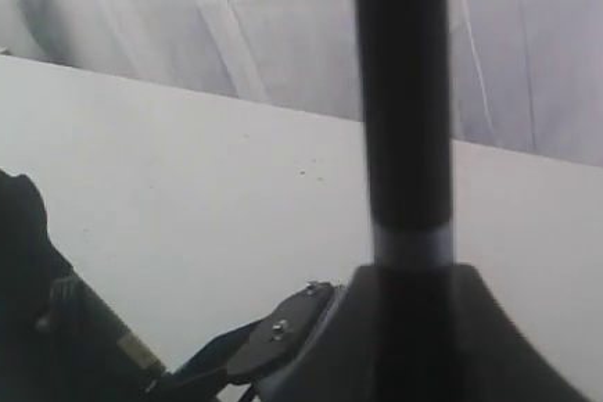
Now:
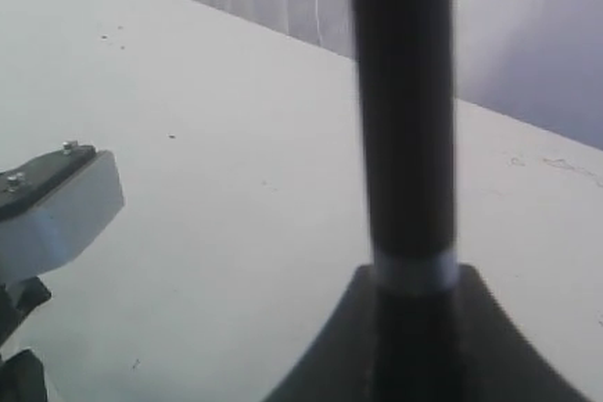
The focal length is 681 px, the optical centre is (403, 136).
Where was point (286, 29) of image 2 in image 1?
[457, 135]
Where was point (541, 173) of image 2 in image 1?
out of view
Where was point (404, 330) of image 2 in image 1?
on the gripper
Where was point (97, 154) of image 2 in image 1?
[335, 290]
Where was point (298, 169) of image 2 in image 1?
[500, 275]
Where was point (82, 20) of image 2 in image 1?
[281, 159]
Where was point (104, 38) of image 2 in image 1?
[302, 172]
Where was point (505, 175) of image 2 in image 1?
out of view
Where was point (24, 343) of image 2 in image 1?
out of view
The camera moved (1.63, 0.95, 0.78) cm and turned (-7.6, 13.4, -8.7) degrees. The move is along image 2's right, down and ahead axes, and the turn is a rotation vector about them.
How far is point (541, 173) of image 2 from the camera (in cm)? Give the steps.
Match in image 1: out of view, so can't triangulate
Depth by eye ≈ 45.2 cm
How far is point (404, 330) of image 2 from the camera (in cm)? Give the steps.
Match in image 1: it moves with the camera, so can't triangulate
Depth by eye ≈ 9.4 cm
